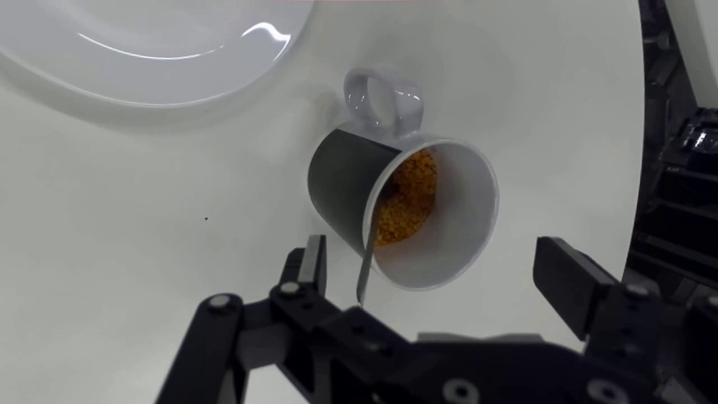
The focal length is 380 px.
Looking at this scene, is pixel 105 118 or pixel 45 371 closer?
pixel 105 118

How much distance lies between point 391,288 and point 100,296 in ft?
0.72

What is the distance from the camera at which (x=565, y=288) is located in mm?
138

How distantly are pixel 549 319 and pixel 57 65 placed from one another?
509 millimetres

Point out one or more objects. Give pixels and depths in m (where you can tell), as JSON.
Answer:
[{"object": "dark-sided mug", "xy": [350, 177], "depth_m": 0.212}, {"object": "thin utensil", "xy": [366, 264]}]

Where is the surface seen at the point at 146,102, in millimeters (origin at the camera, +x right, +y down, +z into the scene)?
(-116, -56, 217)

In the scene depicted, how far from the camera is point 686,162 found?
1491 mm

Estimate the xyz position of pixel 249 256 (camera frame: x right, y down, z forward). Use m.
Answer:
(-0.075, 0.040, 0.280)

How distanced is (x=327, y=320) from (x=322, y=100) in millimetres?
201

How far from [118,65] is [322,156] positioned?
0.12 meters

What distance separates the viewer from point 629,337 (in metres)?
0.09

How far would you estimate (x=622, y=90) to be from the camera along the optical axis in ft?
1.29

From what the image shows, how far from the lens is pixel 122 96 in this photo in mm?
211

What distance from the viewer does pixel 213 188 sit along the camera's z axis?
255 mm

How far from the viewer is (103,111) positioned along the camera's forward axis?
0.715 ft

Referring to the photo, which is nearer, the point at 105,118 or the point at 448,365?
the point at 448,365

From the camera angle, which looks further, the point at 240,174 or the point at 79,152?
the point at 240,174

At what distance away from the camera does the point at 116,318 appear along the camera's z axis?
253 mm
